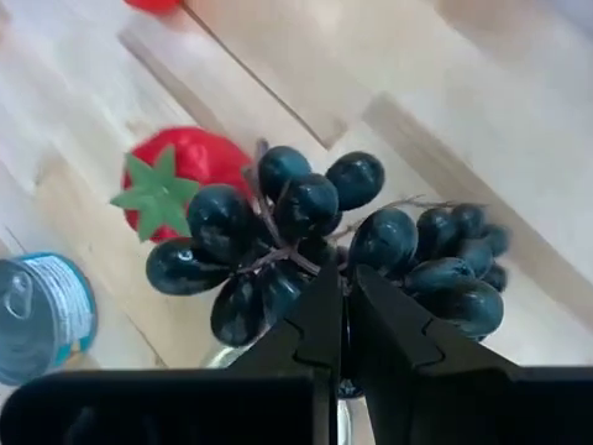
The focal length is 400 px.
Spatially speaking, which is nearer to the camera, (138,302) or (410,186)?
(410,186)

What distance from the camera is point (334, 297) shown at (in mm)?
85

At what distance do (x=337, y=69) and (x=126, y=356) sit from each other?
23.3 cm

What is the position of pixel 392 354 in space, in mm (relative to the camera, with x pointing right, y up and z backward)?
(17, -23, -71)

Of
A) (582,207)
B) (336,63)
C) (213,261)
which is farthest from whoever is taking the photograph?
(336,63)

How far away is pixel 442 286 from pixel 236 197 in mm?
66

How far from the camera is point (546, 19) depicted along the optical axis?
180mm

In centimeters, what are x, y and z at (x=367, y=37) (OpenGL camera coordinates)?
(3.7, 9.7, -20.9)

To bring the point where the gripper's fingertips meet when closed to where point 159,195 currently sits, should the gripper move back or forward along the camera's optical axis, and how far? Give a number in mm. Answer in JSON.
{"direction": "forward", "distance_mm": 79}

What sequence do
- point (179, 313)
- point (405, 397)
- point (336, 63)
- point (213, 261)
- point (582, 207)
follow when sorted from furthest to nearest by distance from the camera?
point (179, 313), point (336, 63), point (582, 207), point (213, 261), point (405, 397)

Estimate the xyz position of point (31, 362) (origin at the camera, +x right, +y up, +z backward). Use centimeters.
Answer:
(-17.2, -9.1, -26.8)

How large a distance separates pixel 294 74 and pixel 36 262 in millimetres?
207

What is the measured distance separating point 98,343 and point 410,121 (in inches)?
10.07

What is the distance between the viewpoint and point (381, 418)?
0.079 metres

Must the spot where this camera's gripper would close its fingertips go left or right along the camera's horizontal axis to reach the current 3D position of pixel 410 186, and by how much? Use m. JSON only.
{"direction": "right", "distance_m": 0.044}

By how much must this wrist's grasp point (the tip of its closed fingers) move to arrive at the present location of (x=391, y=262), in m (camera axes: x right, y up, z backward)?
(0.011, 0.006, -0.006)

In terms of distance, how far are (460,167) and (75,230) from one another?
0.836 feet

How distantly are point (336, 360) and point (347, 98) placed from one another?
0.178m

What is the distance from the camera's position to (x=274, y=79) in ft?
0.749

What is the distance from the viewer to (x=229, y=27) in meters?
0.235

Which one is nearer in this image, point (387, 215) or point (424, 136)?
point (387, 215)

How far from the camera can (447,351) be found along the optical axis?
0.062m

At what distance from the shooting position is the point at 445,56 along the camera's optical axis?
19.6 centimetres

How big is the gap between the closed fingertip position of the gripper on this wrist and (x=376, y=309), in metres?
0.029

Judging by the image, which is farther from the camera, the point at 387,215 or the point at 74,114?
the point at 74,114

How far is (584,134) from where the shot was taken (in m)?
0.178

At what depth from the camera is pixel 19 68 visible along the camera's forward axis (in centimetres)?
29.3
